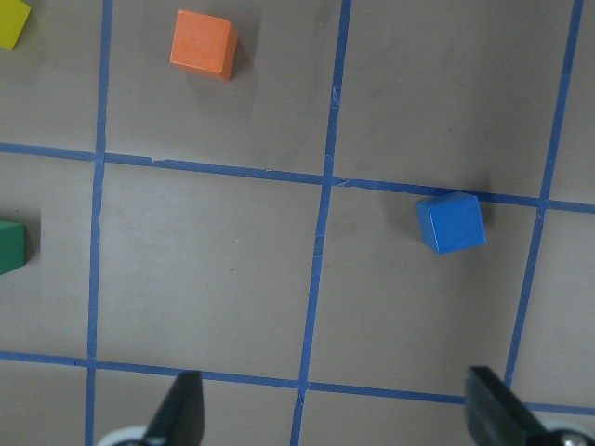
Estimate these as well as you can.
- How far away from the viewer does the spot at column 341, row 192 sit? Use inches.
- Approximately 18.2 in
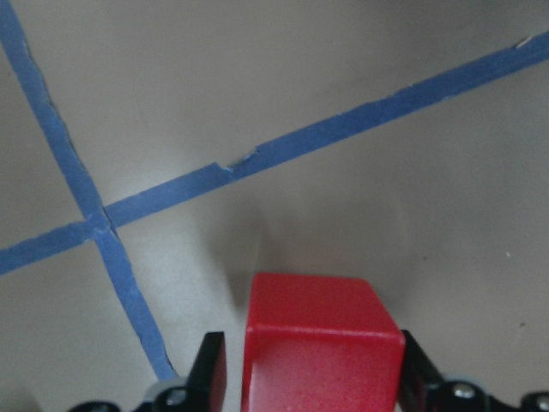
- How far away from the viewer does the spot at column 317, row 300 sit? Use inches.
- Approximately 5.6 in
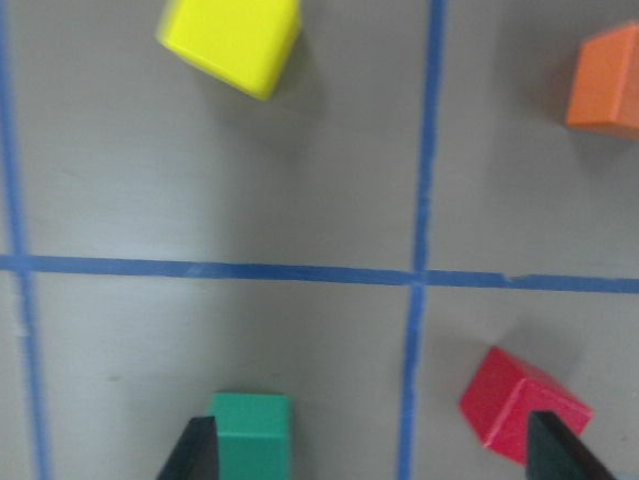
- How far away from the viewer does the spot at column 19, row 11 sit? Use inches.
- Approximately 11.0 in
